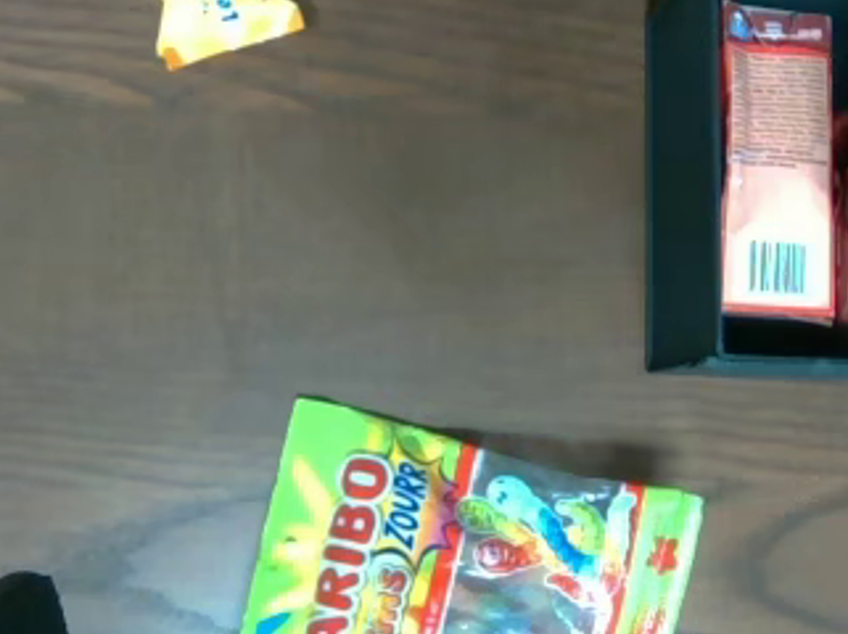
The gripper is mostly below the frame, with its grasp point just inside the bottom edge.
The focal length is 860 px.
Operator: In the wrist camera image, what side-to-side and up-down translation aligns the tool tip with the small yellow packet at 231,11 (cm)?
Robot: 9.9 cm left, then 2.7 cm up.
